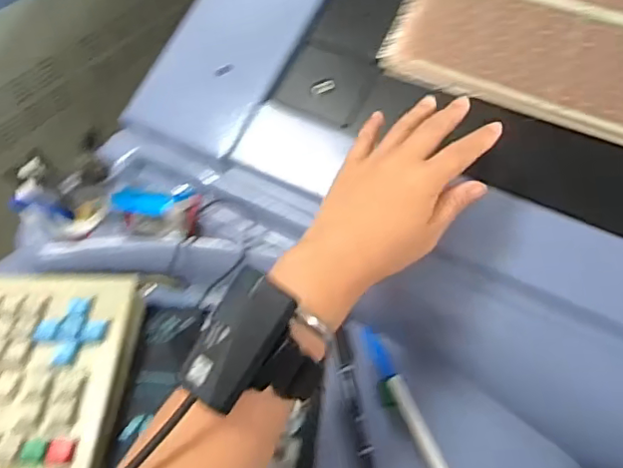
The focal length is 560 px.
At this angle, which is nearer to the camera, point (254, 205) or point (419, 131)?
point (419, 131)

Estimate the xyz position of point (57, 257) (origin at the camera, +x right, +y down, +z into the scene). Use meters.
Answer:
(-0.230, 0.020, 0.530)

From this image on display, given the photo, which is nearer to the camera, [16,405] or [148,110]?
[16,405]

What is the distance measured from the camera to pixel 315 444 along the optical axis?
1.470ft

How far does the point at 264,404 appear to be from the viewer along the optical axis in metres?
0.328

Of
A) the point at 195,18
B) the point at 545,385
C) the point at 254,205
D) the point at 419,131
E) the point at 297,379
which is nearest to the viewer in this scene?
the point at 297,379

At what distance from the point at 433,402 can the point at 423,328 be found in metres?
0.060

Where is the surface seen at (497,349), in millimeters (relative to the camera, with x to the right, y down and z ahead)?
(147, 89, 446)

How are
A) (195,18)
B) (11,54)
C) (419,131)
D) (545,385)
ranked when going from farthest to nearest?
(11,54) → (195,18) → (545,385) → (419,131)

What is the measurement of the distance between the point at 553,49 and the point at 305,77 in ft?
0.741

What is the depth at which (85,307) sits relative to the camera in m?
0.485

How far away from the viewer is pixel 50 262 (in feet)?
1.767

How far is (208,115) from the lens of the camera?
21.08 inches

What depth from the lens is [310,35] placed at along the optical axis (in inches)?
20.77

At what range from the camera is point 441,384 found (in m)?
0.462

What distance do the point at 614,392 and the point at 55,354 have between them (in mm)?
427

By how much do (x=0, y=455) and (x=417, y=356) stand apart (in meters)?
0.313

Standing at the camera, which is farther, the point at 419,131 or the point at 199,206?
the point at 199,206

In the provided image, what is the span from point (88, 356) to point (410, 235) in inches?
10.93

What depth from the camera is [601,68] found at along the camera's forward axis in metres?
0.461

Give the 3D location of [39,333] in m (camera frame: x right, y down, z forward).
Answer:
(-0.218, 0.078, 0.478)

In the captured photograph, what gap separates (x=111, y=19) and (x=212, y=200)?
2.219 ft

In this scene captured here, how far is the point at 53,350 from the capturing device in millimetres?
468
